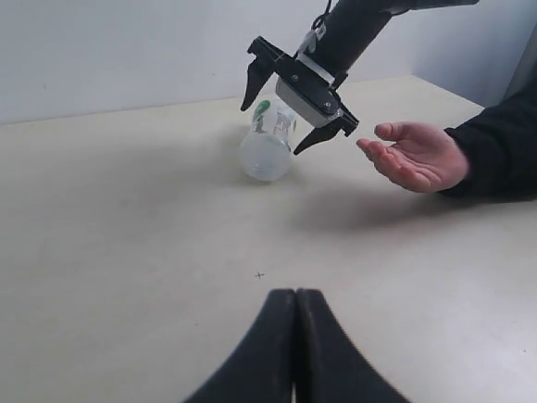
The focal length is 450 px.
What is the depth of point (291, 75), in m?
0.447
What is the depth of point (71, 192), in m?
0.493
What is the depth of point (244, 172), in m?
0.576
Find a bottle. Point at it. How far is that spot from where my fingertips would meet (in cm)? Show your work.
Where the fingertips would meet: at (300, 323), depth: about 12.0 cm
Bottle: at (267, 154), depth: about 53.9 cm
Forward = object depth - fingertip depth = 53.9 - 12.0 = 41.9 cm
Right of the fingertips: about -3.4 cm
Down from the fingertips: about -8.8 cm
Total distance = sqrt(forward^2 + right^2 + down^2) = sqrt(41.9^2 + (-3.4)^2 + (-8.8)^2) = 42.9 cm
